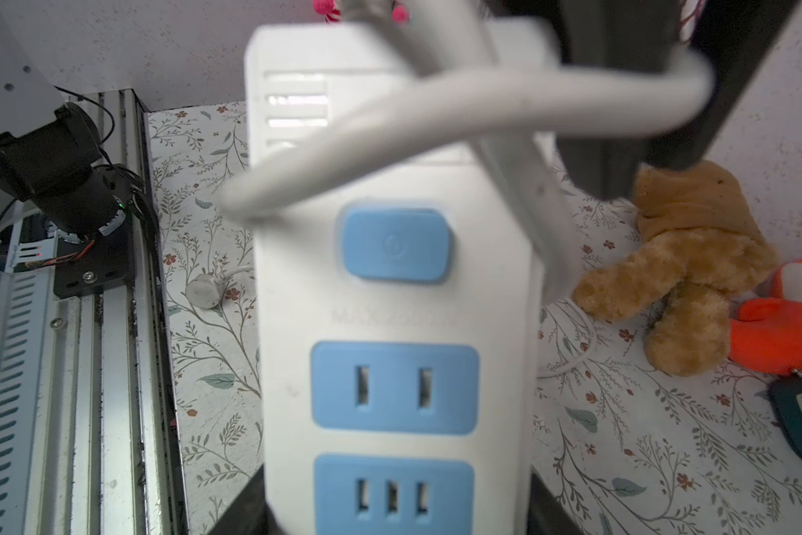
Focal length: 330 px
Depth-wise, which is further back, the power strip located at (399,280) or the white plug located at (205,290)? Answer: The white plug.
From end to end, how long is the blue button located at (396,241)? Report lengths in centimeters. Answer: 2.1 centimeters.
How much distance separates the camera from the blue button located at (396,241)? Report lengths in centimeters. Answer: 6.1 centimeters.
